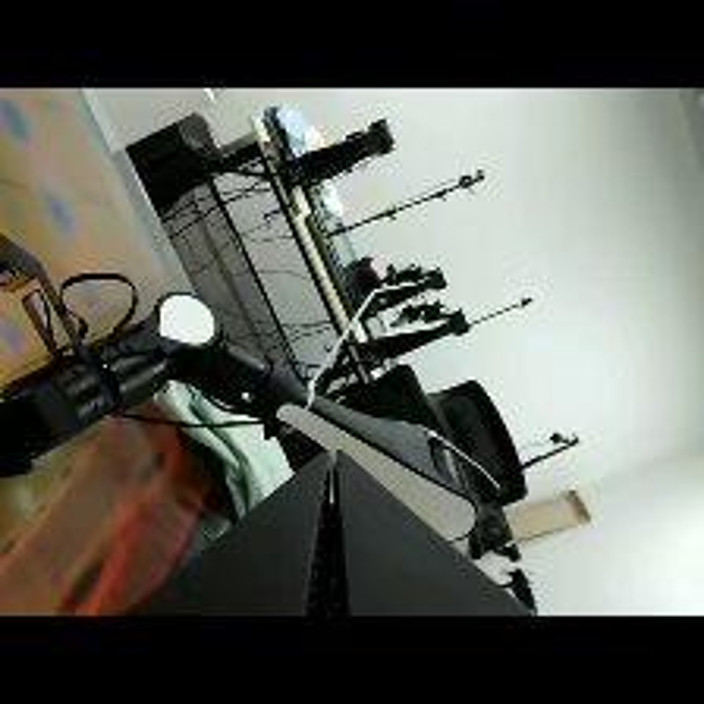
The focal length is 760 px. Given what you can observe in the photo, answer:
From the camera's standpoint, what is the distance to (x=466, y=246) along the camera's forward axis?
4904mm

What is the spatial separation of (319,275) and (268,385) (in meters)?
2.111

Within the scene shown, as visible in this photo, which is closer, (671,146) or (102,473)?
(102,473)

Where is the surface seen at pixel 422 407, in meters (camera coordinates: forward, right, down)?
(1.829, 0.229, 0.105)

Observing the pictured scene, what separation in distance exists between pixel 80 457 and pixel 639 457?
539.6cm

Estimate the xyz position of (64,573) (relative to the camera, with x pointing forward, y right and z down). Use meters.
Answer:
(0.636, -0.223, 0.177)

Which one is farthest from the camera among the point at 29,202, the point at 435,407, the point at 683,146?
the point at 683,146

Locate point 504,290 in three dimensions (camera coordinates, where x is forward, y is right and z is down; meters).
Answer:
(5.015, 1.172, -0.486)

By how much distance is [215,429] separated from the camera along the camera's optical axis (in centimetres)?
97.0

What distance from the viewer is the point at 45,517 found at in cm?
63.9

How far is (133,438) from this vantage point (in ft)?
2.803

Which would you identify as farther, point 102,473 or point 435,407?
point 435,407

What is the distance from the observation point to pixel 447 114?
459.4 cm

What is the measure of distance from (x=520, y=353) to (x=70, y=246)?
180.73 inches

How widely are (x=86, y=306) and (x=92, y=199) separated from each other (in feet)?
0.698

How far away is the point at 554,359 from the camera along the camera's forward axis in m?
5.200

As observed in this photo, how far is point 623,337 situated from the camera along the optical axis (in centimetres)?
513.8

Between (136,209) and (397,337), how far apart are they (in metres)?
1.685

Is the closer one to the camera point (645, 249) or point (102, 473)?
point (102, 473)

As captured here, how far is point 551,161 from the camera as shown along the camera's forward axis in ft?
15.418

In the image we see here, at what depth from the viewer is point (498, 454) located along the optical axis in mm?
1824

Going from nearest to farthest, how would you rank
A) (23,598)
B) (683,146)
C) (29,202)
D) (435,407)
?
1. (23,598)
2. (29,202)
3. (435,407)
4. (683,146)

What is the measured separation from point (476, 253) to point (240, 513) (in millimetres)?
4127
